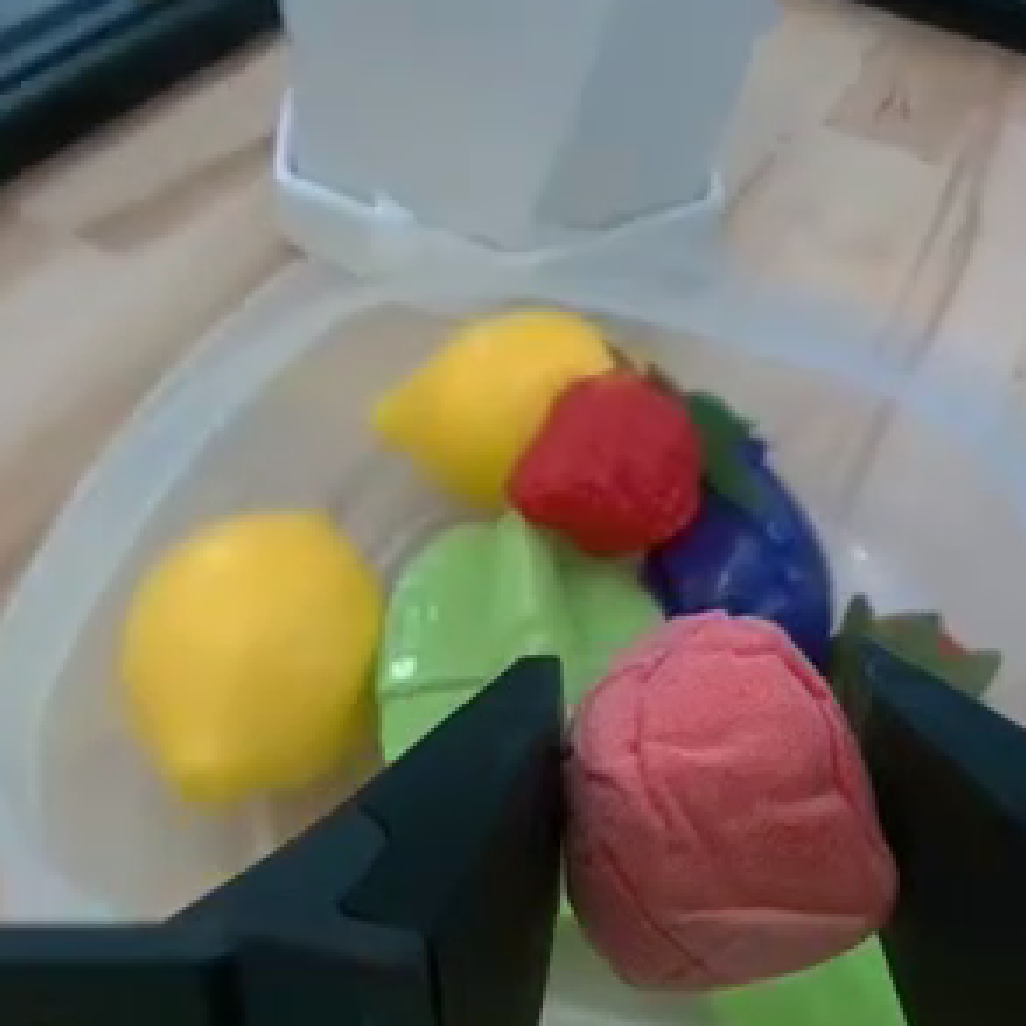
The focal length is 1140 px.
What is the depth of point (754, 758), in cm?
8.7
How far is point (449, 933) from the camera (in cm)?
6.2
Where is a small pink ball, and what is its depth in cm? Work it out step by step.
Position in the image: (733, 880)
Edge pixels: (658, 631), (761, 977)
Apparent span = sqrt((761 - 658)^2 + (977 - 631)^2) = 361 px
True span ≈ 2.9 cm
Depth = focal length * true span / apparent span = 1140 * 2.9 / 361 = 9.2 cm
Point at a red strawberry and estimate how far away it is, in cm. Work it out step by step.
Position in the image: (607, 474)
Edge pixels: (573, 542), (665, 393)
Apparent span = sqrt((665 - 573)^2 + (542 - 393)^2) = 175 px
True span ≈ 3.0 cm
Depth = focal length * true span / apparent span = 1140 * 3.0 / 175 = 19.5 cm
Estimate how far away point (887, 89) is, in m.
0.42
